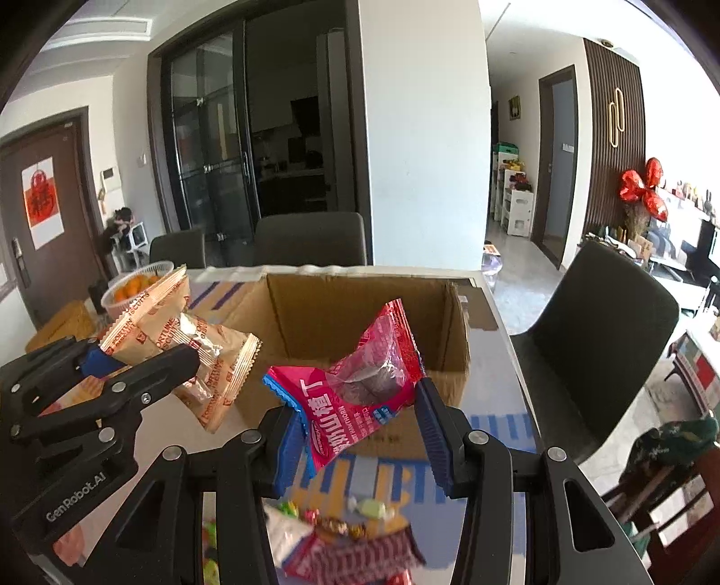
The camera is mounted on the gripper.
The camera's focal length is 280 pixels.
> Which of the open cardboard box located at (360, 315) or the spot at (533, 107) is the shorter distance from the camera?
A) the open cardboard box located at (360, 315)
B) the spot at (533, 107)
A
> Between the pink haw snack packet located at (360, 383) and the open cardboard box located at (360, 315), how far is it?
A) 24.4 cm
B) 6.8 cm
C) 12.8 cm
A
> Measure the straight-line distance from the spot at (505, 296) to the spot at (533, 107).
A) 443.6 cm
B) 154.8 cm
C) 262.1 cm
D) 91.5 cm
C
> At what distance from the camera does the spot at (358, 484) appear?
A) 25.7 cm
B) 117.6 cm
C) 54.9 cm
A
